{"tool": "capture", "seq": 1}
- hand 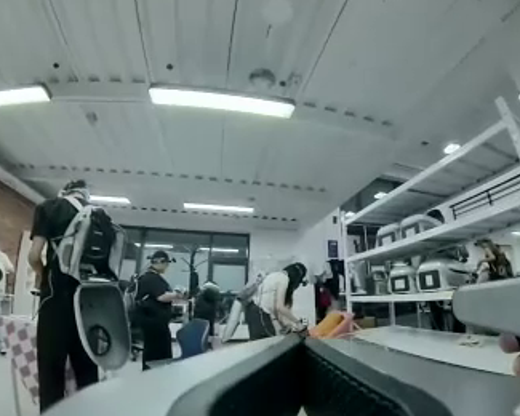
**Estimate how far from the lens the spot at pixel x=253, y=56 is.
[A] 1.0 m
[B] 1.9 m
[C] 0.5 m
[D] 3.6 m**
B

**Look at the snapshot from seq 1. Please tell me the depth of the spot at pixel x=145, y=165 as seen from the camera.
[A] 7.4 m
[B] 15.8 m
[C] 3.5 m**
C

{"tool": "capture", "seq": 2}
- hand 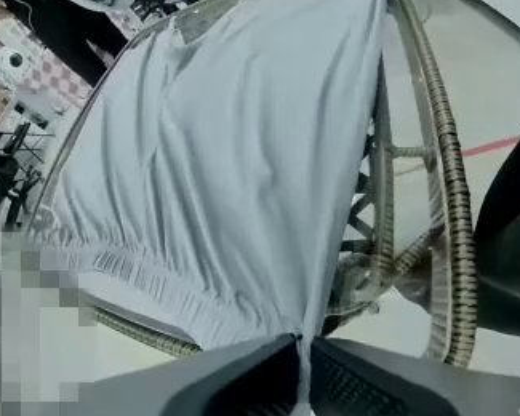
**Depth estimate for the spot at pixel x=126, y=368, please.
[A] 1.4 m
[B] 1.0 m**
B

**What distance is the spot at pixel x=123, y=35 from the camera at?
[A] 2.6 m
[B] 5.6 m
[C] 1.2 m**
C

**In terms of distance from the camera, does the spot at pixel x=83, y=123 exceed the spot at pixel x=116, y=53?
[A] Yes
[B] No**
B

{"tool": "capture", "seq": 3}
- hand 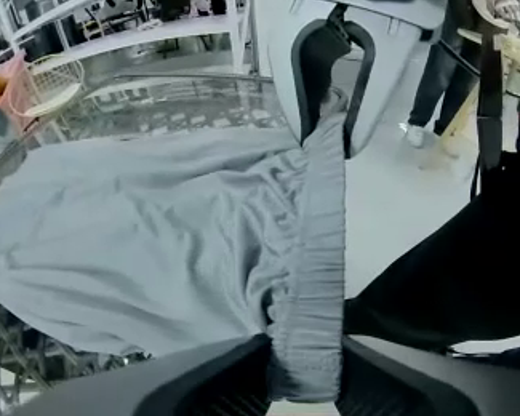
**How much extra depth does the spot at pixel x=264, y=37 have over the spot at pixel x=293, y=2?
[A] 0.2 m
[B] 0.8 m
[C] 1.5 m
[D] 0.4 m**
C

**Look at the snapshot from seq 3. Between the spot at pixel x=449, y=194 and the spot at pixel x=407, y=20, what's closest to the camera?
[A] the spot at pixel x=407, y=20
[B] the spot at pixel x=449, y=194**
A

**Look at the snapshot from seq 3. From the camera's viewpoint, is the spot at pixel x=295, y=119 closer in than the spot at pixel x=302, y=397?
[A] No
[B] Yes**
A

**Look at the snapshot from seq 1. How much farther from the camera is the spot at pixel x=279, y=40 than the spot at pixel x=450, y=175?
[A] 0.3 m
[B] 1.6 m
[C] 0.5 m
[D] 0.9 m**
A

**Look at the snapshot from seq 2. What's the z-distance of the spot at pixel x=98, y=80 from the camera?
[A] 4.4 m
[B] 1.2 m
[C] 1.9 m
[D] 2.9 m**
B

